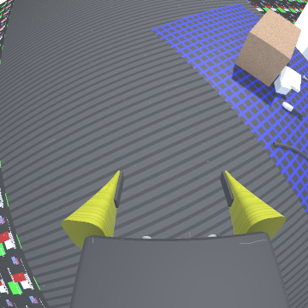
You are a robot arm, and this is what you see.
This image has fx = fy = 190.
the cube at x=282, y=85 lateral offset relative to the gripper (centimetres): right by 21.8
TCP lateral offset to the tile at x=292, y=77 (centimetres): right by 27.1
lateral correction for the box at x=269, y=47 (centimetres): right by 16.9
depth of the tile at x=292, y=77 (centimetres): 31.6
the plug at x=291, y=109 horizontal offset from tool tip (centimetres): right by 23.6
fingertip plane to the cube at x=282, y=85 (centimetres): 19.6
